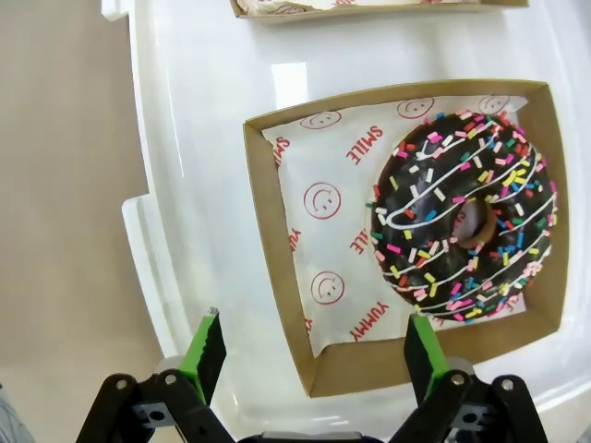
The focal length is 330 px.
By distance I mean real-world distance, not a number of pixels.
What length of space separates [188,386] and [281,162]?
10.5 cm

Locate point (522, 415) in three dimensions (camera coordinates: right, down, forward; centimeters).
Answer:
(6.2, 5.1, 6.6)

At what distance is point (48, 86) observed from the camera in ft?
0.53

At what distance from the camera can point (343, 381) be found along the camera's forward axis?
0.15m

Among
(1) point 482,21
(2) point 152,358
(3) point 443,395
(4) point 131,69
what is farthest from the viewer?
(2) point 152,358

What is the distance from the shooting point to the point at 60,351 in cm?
19.8

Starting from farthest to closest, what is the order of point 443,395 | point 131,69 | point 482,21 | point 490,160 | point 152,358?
point 152,358 > point 131,69 > point 482,21 > point 490,160 > point 443,395

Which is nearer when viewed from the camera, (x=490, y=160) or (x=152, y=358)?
(x=490, y=160)

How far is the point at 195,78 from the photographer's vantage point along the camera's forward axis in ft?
0.49

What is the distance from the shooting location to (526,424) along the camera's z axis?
63 millimetres

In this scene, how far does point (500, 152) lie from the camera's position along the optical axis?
0.12 metres

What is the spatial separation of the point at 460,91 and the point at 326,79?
63 mm

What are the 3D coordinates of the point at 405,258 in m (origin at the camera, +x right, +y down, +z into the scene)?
(0.043, 0.011, 0.126)

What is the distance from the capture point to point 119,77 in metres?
0.16

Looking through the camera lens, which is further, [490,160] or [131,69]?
[131,69]

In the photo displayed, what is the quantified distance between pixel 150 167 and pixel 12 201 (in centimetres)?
14.0

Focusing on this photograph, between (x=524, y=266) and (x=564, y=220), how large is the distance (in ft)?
0.11

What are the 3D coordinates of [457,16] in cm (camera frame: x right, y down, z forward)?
(8.5, -11.3, 13.6)

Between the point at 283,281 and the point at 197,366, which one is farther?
the point at 283,281

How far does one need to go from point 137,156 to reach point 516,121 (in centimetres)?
19.8

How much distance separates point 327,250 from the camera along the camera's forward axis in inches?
6.41

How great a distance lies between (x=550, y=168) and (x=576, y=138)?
0.06 metres

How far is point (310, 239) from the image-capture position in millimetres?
162
